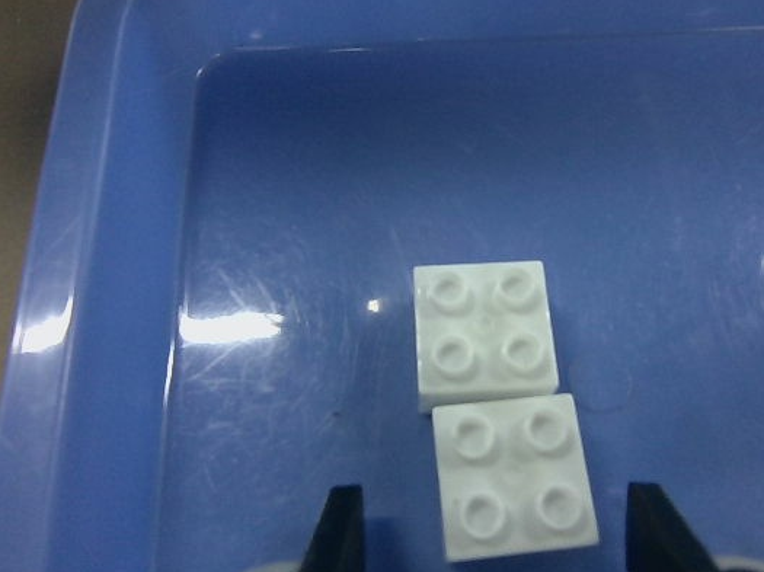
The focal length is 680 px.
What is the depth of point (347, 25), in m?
0.214
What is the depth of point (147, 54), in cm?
19.4
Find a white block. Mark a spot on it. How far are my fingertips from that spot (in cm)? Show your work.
Where the fingertips would meet: at (493, 518), depth ~ 16.0 cm
White block: at (514, 482), depth ~ 14.6 cm
Ahead = object depth - fingertip depth = 14.6 - 16.0 = -1.4 cm
Right of the fingertips ~ 0.3 cm
Down from the fingertips ~ -1.3 cm
Straight-line distance = sqrt(ahead**2 + right**2 + down**2) = sqrt((-1.4)**2 + 0.3**2 + (-1.3)**2) = 1.9 cm
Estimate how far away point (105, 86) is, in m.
0.176
